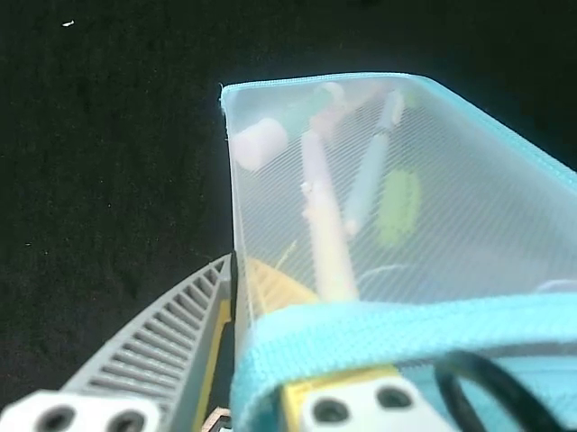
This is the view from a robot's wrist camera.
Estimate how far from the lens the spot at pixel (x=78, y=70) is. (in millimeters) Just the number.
278
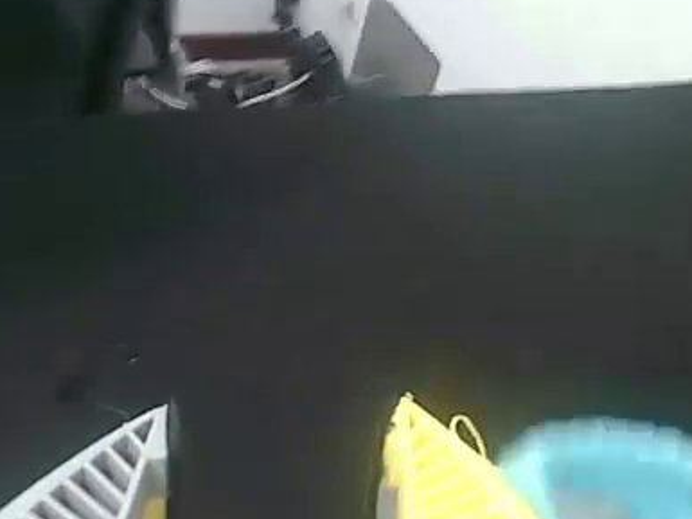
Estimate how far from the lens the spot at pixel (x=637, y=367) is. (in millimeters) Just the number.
465
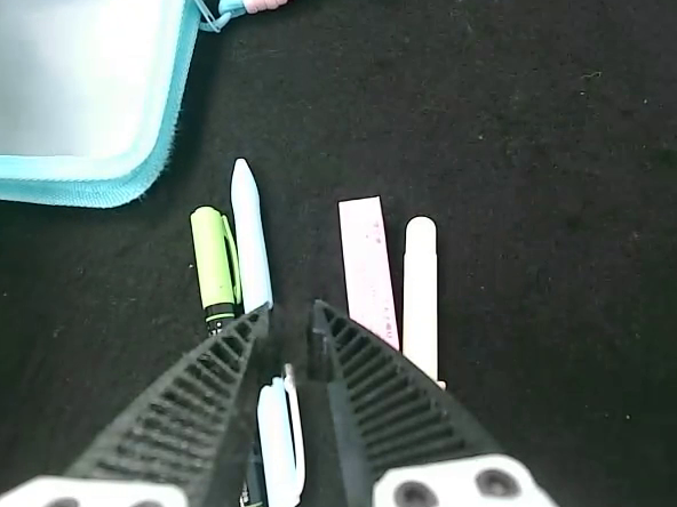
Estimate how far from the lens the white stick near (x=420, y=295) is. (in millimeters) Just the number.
196
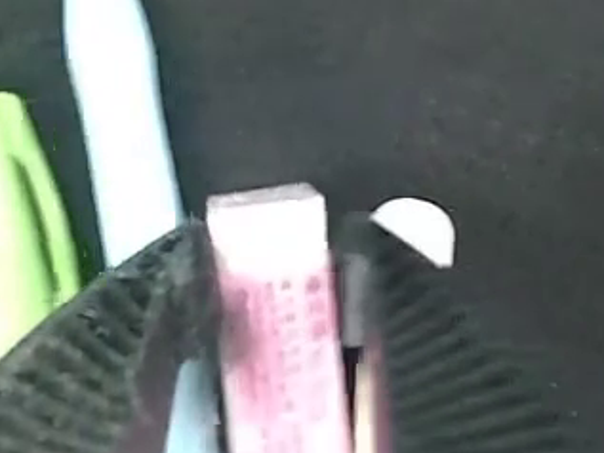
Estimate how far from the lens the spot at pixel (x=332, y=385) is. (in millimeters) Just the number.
127
